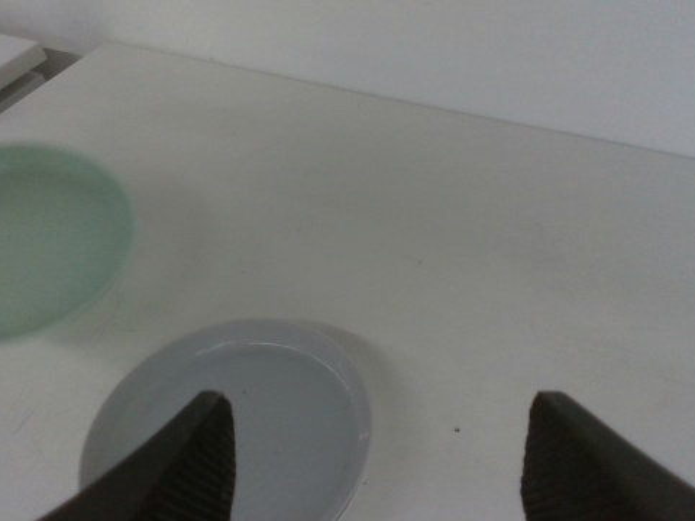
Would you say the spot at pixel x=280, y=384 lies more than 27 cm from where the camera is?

Yes.

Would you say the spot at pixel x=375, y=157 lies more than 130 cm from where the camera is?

No.

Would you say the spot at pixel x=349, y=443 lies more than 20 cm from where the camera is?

Yes.

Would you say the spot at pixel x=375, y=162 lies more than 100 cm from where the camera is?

No.

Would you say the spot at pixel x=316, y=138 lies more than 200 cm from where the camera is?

No.

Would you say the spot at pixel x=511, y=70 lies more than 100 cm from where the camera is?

No.

